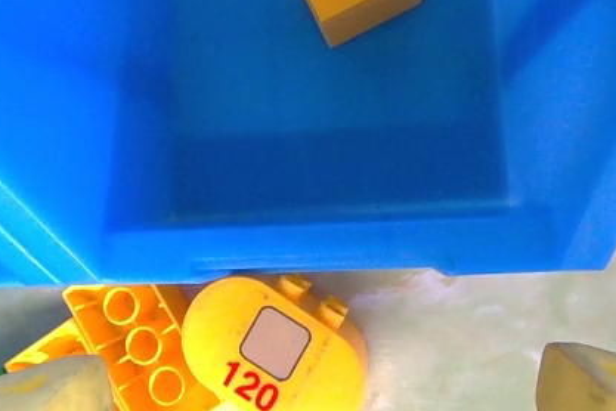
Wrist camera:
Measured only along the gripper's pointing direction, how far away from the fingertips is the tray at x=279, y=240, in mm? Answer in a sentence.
Counting only the direction the gripper points, the tray at x=279, y=240 is ahead of the jaw tips by 69 mm.
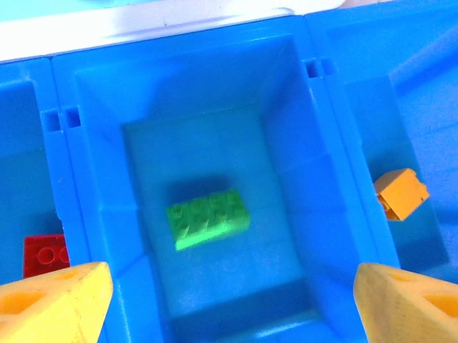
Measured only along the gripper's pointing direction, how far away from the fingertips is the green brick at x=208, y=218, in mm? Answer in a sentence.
Counting only the direction the gripper points, the green brick at x=208, y=218 is ahead of the jaw tips by 109 mm.
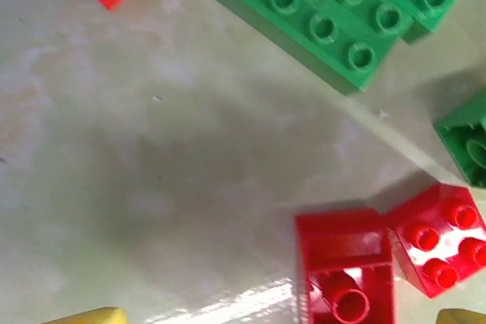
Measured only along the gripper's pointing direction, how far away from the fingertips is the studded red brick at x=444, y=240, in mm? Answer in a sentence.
Counting only the direction the gripper points, the studded red brick at x=444, y=240 is ahead of the jaw tips by 53 mm.
